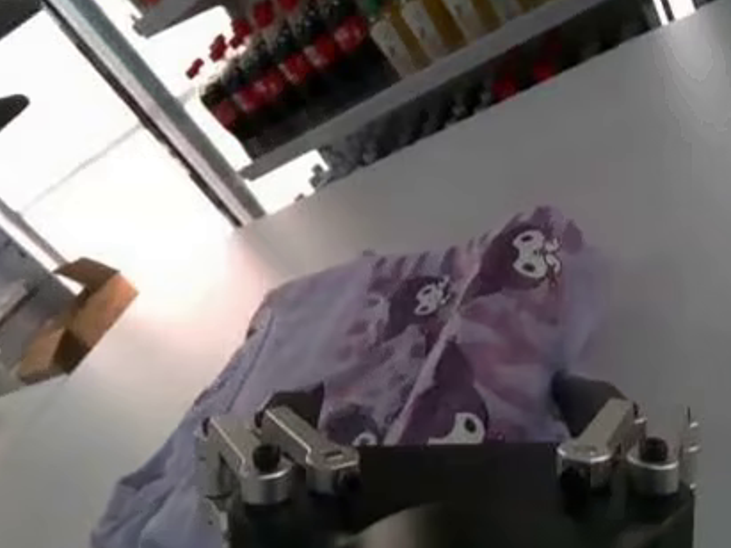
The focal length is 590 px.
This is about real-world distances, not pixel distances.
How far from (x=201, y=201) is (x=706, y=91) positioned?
230.0 cm

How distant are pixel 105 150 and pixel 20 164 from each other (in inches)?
19.54

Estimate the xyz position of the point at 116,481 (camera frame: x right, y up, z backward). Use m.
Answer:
(-0.173, -0.145, -0.435)

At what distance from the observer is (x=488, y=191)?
42.7cm

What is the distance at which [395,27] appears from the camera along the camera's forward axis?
41.09 inches

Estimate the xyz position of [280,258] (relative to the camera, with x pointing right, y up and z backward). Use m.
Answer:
(-0.081, 0.015, -0.582)

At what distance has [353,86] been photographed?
115.9 centimetres

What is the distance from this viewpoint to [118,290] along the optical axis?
2.785 meters

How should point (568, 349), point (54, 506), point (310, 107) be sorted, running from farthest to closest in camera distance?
point (310, 107), point (54, 506), point (568, 349)

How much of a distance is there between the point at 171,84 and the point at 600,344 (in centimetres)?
208.7

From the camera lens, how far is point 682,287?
252mm

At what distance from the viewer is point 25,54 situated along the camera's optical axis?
224.0 centimetres

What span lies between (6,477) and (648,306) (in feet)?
2.018

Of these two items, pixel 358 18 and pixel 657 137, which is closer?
pixel 657 137

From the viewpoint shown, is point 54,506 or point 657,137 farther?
point 54,506

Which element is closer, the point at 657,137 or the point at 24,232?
the point at 657,137

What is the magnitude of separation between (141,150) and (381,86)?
5.043 ft

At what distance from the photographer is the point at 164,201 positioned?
2542 mm

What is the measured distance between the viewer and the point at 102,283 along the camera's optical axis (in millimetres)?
2817

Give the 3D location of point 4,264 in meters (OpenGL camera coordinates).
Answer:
(-1.755, 0.049, -3.067)

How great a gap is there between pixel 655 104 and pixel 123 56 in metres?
2.032

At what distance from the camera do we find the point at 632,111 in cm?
38.4

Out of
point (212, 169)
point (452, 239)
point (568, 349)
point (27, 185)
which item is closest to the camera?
point (568, 349)
